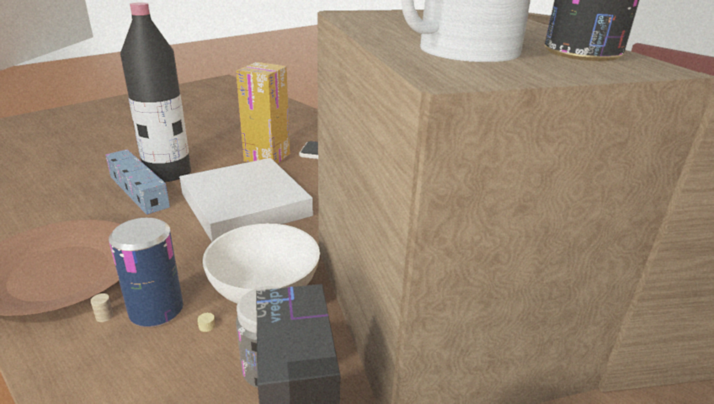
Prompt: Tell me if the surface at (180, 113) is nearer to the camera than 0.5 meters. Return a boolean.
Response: False

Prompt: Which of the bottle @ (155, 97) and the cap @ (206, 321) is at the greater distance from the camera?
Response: The more distant is the bottle.

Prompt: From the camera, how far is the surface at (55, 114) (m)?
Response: Looks like 1.243 meters.

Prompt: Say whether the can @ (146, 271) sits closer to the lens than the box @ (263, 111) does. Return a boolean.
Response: True

